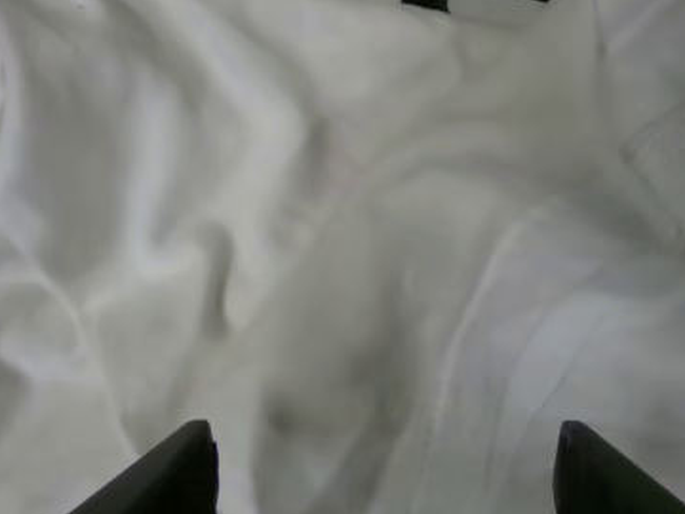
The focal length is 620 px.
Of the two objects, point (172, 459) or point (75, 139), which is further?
point (75, 139)

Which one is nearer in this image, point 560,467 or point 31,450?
point 560,467

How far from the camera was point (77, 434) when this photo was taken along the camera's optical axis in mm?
145

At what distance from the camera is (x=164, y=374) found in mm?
137

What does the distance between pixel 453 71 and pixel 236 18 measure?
0.046 m

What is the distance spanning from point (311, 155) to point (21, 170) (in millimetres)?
54

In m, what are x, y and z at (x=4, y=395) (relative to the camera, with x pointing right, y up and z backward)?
(-0.074, -0.030, -0.143)

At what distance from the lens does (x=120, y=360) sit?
0.137 m

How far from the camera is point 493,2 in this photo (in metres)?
0.132

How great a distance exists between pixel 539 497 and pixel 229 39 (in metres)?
0.120

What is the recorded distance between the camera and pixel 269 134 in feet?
0.424

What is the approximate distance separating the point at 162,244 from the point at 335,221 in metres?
0.037

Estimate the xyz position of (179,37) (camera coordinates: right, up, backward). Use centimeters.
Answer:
(-3.2, 4.4, -12.4)

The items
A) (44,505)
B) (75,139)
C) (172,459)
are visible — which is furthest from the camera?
(44,505)

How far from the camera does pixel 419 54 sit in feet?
0.422

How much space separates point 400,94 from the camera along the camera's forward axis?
0.131 m

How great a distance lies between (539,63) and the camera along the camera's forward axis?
124mm

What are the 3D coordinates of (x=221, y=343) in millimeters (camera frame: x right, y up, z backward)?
(-26, -19, -137)

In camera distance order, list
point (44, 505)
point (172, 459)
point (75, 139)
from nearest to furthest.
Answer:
point (172, 459) < point (75, 139) < point (44, 505)

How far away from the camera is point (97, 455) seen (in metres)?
0.144

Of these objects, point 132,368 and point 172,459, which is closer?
point 172,459

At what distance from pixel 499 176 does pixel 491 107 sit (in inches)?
0.59
